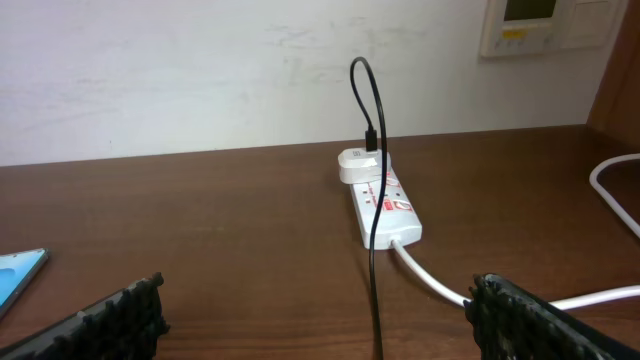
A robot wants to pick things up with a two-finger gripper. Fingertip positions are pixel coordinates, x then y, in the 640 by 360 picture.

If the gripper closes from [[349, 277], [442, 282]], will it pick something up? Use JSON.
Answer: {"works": false, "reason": "off_balance"}

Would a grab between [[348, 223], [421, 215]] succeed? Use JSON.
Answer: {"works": true}

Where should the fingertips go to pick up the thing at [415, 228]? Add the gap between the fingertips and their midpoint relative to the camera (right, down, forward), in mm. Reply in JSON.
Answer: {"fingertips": [[348, 215], [418, 212]], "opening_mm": 86, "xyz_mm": [82, 44, 403]}

